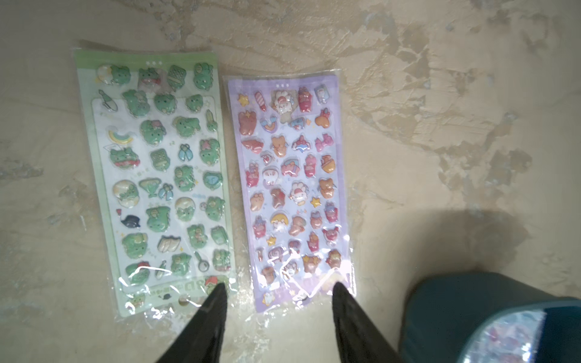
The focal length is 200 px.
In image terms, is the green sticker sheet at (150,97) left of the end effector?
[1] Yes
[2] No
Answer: 1
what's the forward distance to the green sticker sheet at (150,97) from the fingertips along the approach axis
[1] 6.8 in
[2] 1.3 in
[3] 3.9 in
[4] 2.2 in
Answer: 3
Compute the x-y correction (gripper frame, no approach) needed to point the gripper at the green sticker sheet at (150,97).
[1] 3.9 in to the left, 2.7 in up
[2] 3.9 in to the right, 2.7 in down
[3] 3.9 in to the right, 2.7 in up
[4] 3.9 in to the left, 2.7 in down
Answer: 1
